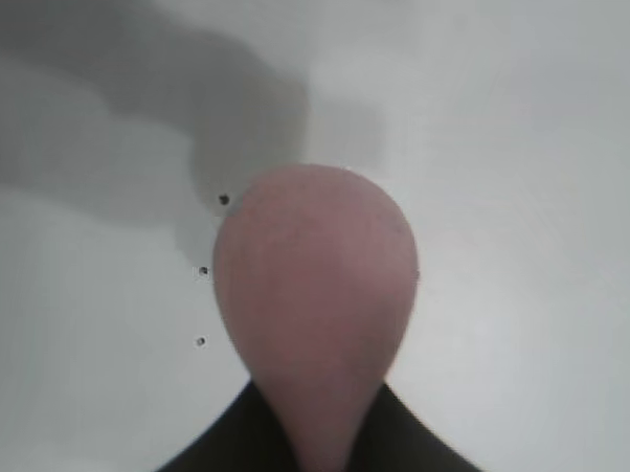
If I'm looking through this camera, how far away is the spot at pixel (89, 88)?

20.5 cm.

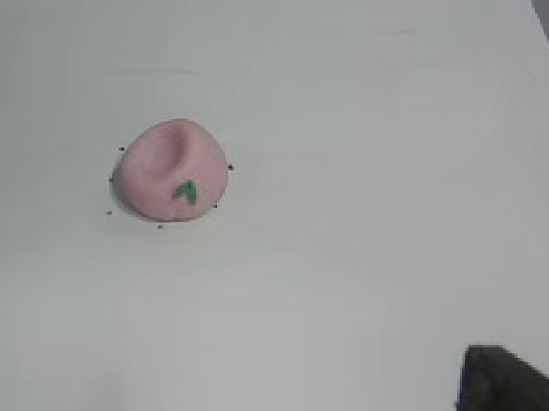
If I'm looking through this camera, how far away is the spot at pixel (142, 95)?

54.8 cm.

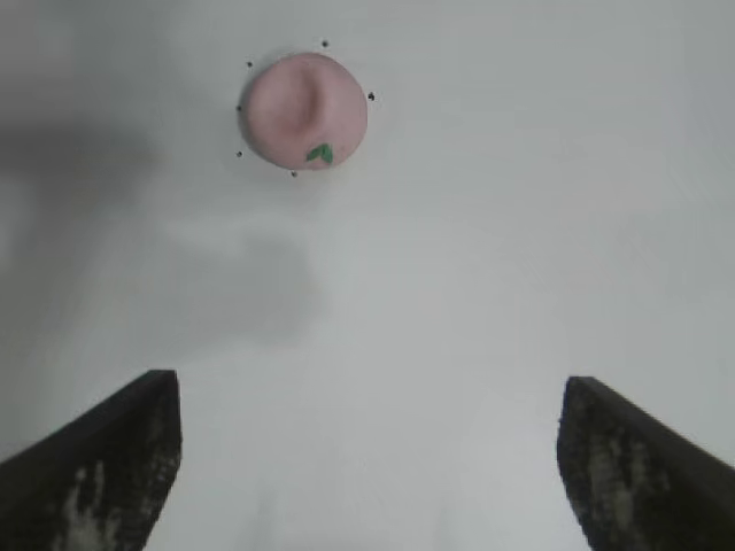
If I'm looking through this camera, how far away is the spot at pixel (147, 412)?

10.3 cm.

